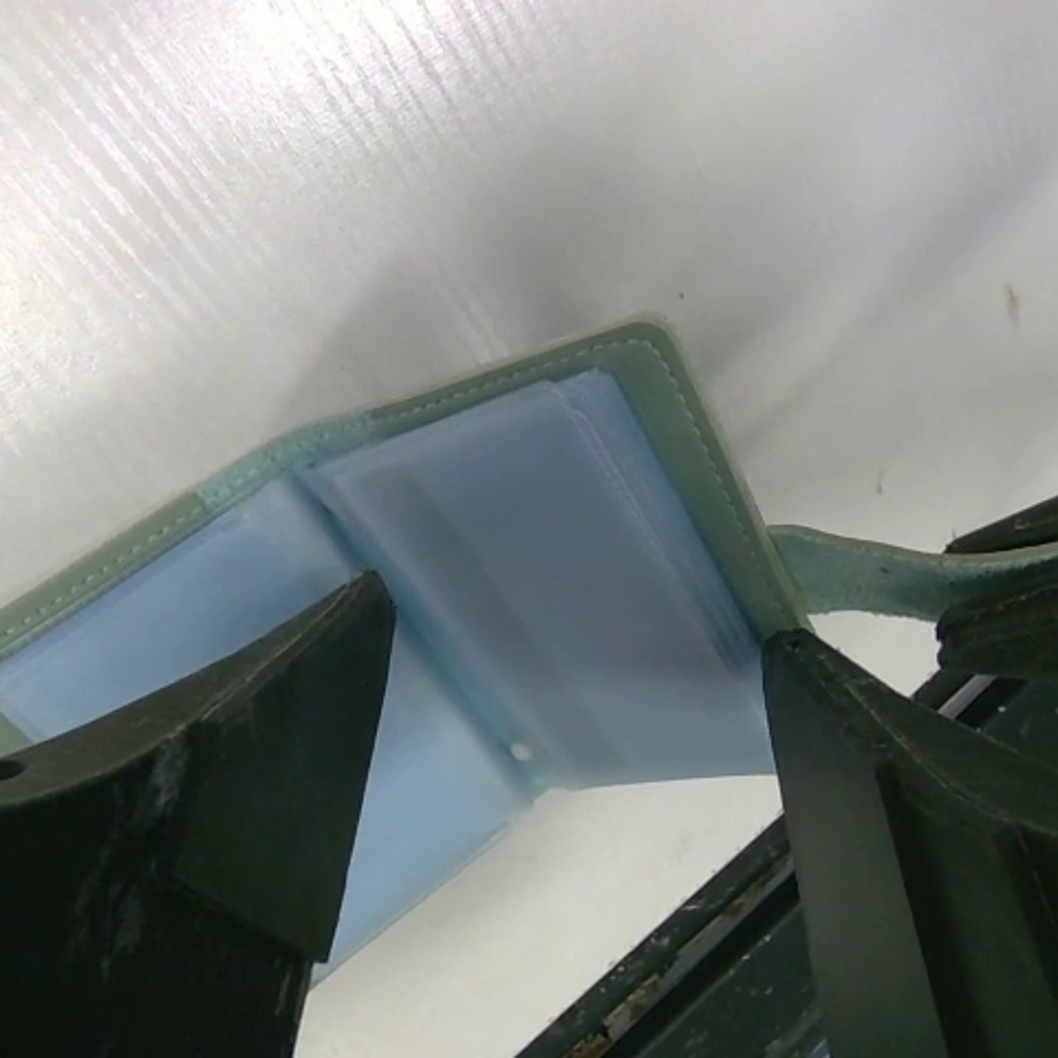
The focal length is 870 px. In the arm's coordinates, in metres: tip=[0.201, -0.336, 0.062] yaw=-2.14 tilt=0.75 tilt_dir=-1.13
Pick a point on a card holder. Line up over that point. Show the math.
Card holder: at (538, 552)
Going straight down, the gripper lands at: (556, 634)
Gap right in the picture ~ -0.004 m
Gap up in the picture ~ 0.018 m
Picture right, in the arm's axes = (cos(yaw), sin(yaw)) = (cos(-2.14), sin(-2.14)) = (-0.539, -0.842)
Picture up, in the arm's axes = (-sin(yaw), cos(yaw)) = (0.842, -0.539)
Move = gap right * picture right + gap up * picture up = -0.004 * (-0.539, -0.842) + 0.018 * (0.842, -0.539) = (0.017, -0.006) m
New position = tip + move = (0.201, -0.336) + (0.017, -0.006) = (0.218, -0.342) m
Length of the move = sqrt(0.017**2 + (-0.006)**2) = 0.018 m
Lined up before the move (within 0.02 m)? 0.018 < 0.02, so yes
